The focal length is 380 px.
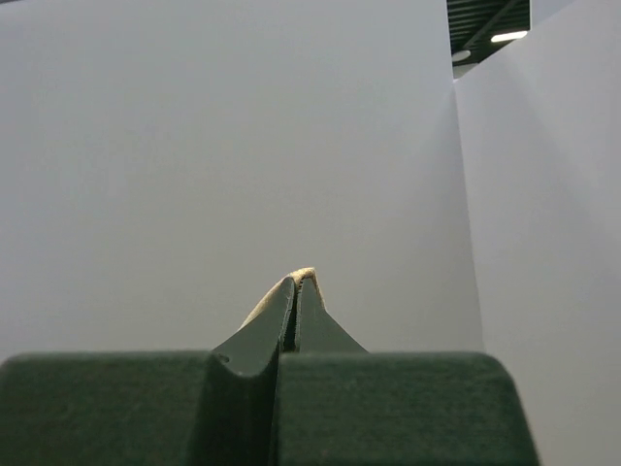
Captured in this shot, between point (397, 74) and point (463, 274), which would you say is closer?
point (397, 74)

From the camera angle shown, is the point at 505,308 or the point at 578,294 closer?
the point at 578,294

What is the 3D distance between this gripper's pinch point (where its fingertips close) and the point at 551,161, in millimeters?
567

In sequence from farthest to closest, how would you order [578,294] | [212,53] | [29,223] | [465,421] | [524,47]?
[29,223] → [212,53] → [524,47] → [578,294] → [465,421]

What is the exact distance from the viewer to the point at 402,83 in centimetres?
71.3

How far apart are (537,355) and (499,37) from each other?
239.5cm

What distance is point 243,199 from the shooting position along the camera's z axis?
748 millimetres

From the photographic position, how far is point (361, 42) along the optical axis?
697 mm

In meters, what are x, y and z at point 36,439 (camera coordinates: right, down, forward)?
(-0.022, 0.016, 0.030)

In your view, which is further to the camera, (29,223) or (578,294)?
(29,223)

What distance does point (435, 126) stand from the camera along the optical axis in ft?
2.391

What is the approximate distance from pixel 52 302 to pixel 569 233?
0.941 metres

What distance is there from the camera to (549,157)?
56.7 centimetres

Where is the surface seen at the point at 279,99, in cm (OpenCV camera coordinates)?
(-6.2, -25.4, 71.3)

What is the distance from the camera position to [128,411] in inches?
1.22

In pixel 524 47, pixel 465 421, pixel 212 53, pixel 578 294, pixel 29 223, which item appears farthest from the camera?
pixel 29 223

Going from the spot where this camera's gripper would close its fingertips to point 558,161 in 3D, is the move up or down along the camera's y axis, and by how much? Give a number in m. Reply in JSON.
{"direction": "up", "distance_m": 0.127}

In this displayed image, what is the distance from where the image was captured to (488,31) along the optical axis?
2.358 m

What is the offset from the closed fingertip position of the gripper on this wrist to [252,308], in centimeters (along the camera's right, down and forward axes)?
(-11.8, 13.1, 63.4)

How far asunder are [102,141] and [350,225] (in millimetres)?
502

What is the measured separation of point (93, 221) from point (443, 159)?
0.698m

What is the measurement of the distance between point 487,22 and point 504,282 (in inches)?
86.50

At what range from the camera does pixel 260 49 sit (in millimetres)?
695

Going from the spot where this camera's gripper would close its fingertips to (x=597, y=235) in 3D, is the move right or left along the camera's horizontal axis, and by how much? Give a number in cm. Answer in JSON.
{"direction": "right", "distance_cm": 38.9}

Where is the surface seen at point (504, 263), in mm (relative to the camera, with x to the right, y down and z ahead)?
(351, 52, 697)

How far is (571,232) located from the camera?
545mm

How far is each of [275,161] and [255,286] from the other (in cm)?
25.4
